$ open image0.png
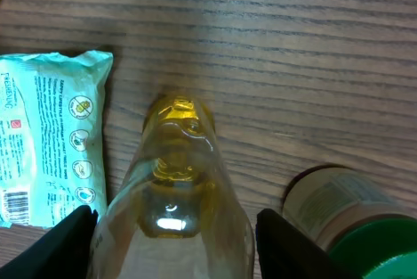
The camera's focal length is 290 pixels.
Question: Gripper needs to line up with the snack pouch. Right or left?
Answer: Left

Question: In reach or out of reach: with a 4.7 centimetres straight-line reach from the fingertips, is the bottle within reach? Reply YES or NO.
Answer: NO

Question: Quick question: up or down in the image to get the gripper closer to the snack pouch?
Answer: Up

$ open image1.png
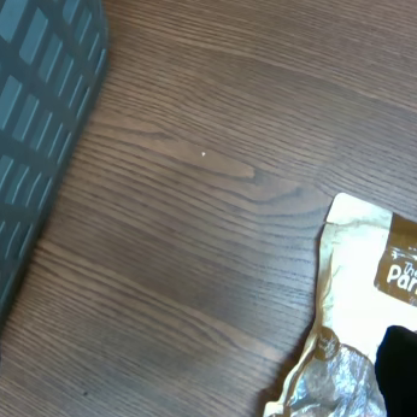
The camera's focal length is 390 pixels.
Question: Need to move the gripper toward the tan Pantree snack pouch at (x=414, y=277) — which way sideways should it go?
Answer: Right

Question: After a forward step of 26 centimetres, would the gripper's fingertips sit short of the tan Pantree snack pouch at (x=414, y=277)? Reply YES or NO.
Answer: NO

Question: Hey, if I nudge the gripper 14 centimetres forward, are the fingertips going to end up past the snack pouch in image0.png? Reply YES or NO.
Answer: YES

